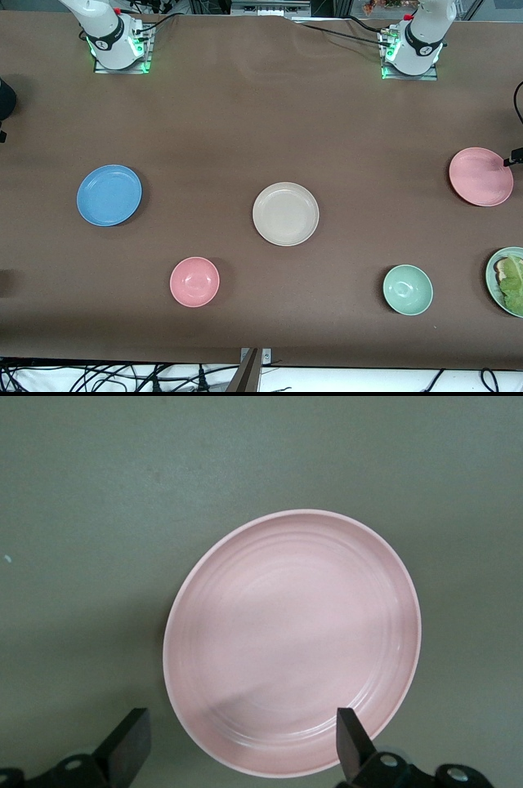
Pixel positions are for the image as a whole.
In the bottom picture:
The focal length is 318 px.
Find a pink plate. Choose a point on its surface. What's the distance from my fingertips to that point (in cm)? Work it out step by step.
Where the fingertips would meet: pixel (244, 715), depth ≈ 16.4 cm
Pink plate: pixel (293, 641), depth ≈ 24.7 cm
Forward = object depth − fingertip depth = 24.7 − 16.4 = 8.3 cm
Right of the fingertips ≈ 3.3 cm
Down from the fingertips ≈ -2.6 cm
Total distance = √(forward² + right² + down²) = √(8.3² + 3.3² + (-2.6)²) = 9.3 cm
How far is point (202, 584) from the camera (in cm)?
21.6
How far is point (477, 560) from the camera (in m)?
0.291
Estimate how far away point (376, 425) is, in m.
0.247
